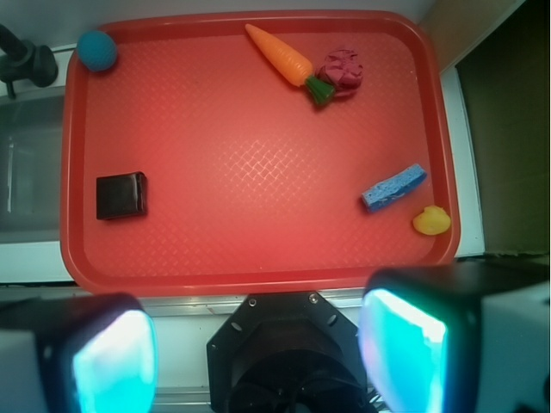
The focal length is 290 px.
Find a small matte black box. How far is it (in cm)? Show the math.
Location: (120, 195)
Opposite edges: (96, 196), (145, 196)
Span in pixels = 145 - 96 = 49 px
Actual span ≈ 4.8 cm
Depth = focal length * actual span / span in pixels = 290 * 4.8 / 49 = 28.4 cm
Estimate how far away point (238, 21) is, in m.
0.29
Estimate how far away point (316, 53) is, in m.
0.30
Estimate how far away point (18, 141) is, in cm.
30.2
